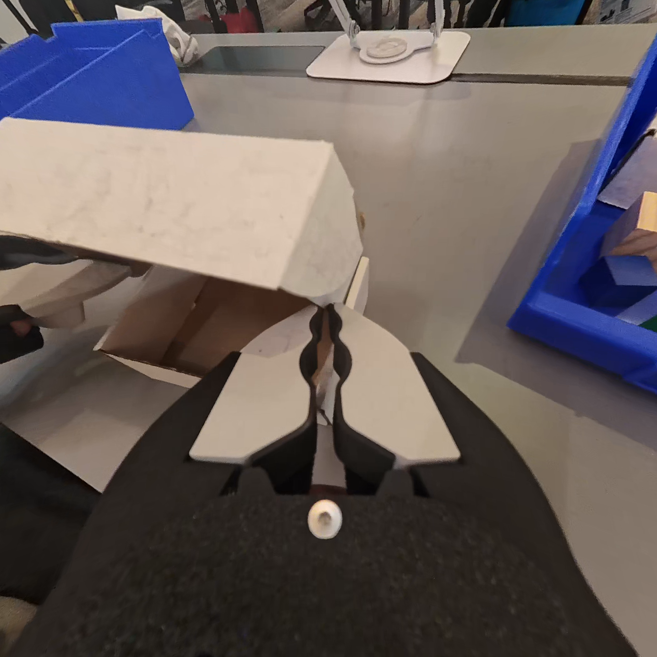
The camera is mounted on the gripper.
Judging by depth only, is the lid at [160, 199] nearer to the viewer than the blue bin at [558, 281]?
yes
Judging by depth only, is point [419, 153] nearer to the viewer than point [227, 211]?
no
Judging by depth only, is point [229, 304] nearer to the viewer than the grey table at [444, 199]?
yes
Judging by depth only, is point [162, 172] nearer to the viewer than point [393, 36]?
yes
